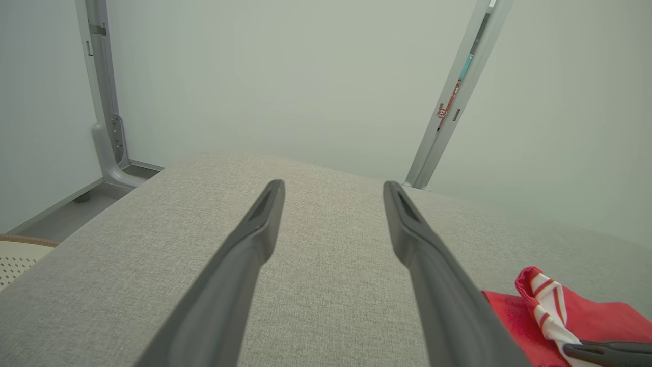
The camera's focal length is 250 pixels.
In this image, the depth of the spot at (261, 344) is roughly 0.192 meters.
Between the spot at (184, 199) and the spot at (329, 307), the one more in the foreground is the spot at (329, 307).
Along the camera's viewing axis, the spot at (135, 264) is 0.234 meters out.
